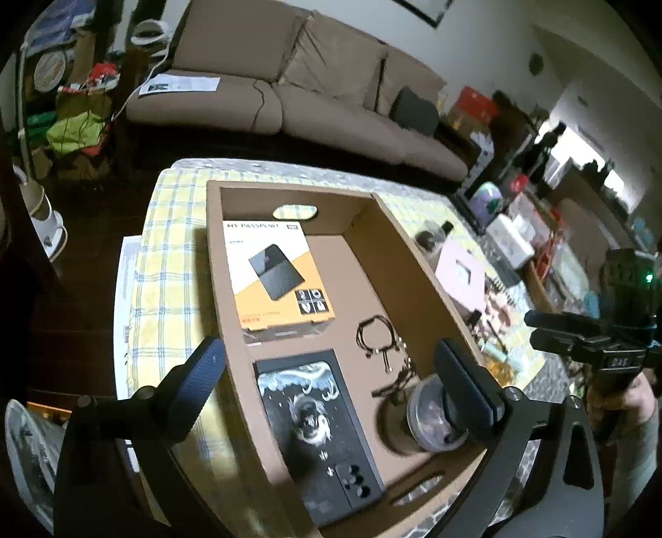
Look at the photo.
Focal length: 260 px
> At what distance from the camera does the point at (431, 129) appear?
~146.5 centimetres
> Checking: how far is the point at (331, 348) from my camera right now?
~27.4 centimetres
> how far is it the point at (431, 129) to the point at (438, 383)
~174.2 centimetres
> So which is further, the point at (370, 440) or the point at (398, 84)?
the point at (398, 84)
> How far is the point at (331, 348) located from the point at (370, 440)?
~11.3 centimetres
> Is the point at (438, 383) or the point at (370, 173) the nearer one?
the point at (438, 383)
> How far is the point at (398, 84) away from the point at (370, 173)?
~75.7 centimetres
